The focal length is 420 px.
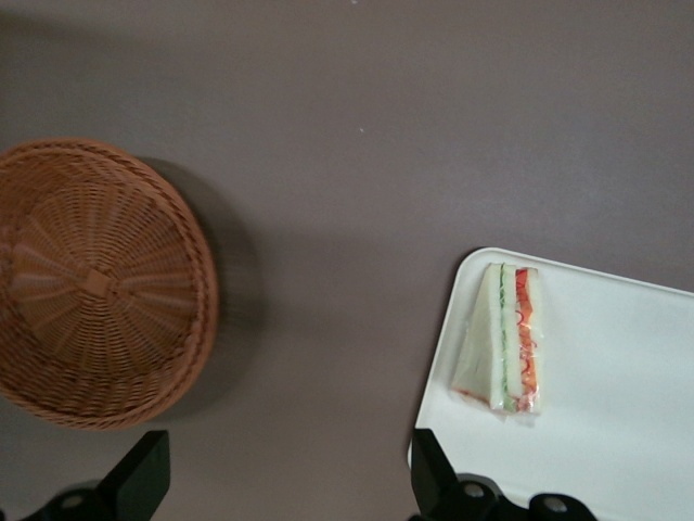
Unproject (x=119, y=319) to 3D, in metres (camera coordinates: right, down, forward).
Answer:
(-0.250, 0.058, 0.455)

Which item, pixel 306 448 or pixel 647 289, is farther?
pixel 306 448

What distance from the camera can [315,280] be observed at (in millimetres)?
444

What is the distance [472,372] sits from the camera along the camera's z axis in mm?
434

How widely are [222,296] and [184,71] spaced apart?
0.236 m

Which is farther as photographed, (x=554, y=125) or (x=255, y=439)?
(x=255, y=439)

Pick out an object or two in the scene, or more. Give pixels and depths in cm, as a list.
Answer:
- tray (606, 435): 43.3 cm
- sandwich (505, 338): 39.8 cm
- basket (98, 282): 45.0 cm

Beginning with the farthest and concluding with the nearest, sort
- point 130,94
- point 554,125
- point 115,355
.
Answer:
point 115,355 > point 130,94 > point 554,125

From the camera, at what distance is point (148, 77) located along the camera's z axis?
431 mm

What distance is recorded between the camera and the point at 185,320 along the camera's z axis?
0.447m

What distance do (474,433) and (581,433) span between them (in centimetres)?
10.9

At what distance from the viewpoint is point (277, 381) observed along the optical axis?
1.521 ft

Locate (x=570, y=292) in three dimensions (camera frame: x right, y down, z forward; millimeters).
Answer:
(221, 27, 419)

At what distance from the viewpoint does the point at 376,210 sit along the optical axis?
42.8 centimetres

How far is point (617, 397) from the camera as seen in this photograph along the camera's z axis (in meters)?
0.427

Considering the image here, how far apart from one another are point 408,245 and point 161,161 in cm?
27.4

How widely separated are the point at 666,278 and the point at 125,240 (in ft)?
1.798

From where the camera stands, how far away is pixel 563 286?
41.9cm
